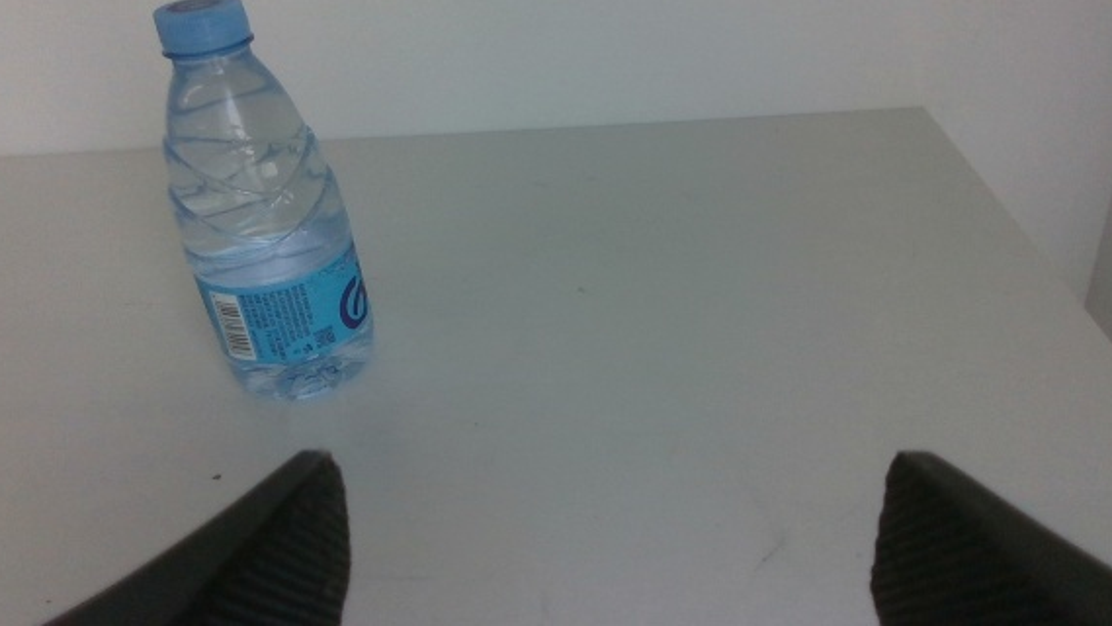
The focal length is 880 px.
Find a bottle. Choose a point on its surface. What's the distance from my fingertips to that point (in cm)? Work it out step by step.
Where the fingertips would meet: at (610, 516), depth ~ 11.9 cm
Bottle: at (253, 186), depth ~ 33.6 cm
Forward = object depth - fingertip depth = 33.6 - 11.9 = 21.7 cm
Right of the fingertips ~ -12.2 cm
Down from the fingertips ~ -6.7 cm
Straight-line distance = sqrt(forward**2 + right**2 + down**2) = sqrt(21.7**2 + (-12.2)**2 + (-6.7)**2) = 25.8 cm
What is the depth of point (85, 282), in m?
0.501
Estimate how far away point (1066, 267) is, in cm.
70.4
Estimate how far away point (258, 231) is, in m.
0.343
